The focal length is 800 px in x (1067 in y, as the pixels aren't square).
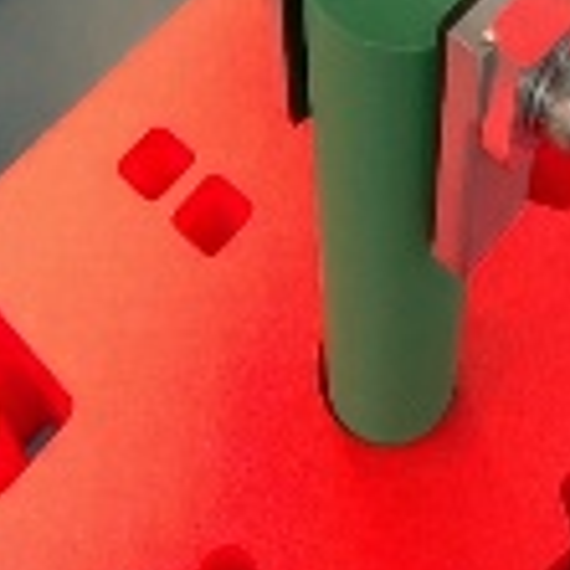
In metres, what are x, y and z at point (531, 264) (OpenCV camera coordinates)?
(0.065, -0.004, 0.207)

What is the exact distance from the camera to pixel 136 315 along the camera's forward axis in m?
0.21

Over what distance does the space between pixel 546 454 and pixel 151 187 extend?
13.2 centimetres

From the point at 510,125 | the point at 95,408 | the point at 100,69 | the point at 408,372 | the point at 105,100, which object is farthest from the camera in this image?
the point at 100,69

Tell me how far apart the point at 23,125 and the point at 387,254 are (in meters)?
0.21

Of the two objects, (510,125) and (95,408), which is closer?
(510,125)

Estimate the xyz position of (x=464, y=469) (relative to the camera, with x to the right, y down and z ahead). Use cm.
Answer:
(4.2, 3.2, 18.3)

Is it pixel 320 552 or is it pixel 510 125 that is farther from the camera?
pixel 320 552

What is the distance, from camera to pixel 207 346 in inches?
8.11

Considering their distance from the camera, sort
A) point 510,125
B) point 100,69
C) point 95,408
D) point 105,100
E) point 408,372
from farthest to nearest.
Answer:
point 100,69 → point 105,100 → point 95,408 → point 408,372 → point 510,125

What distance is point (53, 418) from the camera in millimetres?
241

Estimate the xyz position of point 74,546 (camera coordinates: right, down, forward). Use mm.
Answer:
(-47, 45, 185)

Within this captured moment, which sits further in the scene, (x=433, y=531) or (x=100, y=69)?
(x=100, y=69)

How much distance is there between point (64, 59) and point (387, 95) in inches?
9.44

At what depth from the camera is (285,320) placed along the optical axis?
0.21 metres

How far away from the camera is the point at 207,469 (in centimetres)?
19.0

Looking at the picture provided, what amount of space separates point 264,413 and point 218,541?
1.04 inches

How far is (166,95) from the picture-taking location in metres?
0.25

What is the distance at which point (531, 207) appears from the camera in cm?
21.4

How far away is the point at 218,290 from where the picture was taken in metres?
0.21

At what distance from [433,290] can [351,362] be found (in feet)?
0.09

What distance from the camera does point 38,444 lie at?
0.25 m

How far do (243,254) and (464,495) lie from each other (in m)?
0.08
